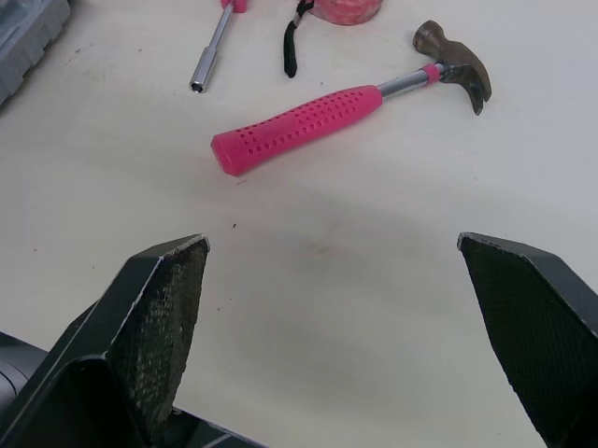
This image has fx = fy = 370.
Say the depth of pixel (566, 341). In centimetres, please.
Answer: That's 6.2cm.
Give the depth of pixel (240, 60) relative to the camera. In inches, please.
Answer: The depth is 9.4in.
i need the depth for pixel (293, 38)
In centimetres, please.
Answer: About 25.1cm from the camera.
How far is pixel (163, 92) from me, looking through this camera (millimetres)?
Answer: Pixel (163, 92) sits about 221mm away.
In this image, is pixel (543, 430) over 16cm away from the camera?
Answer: no
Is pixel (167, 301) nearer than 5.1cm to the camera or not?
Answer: no
